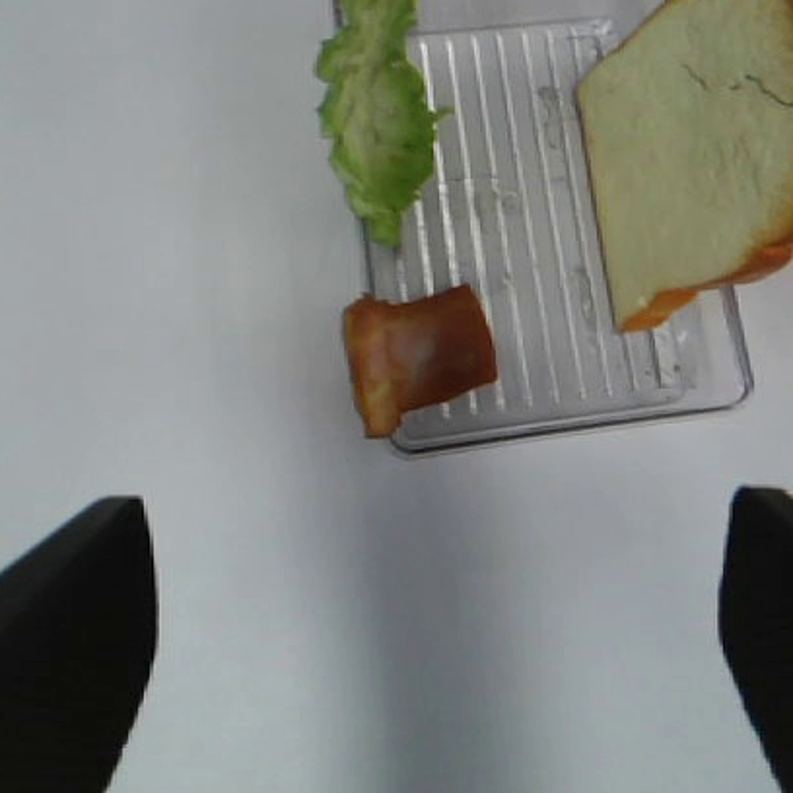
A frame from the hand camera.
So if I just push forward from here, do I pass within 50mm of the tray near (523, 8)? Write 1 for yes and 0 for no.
0
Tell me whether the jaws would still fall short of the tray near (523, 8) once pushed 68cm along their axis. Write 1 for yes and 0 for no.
0
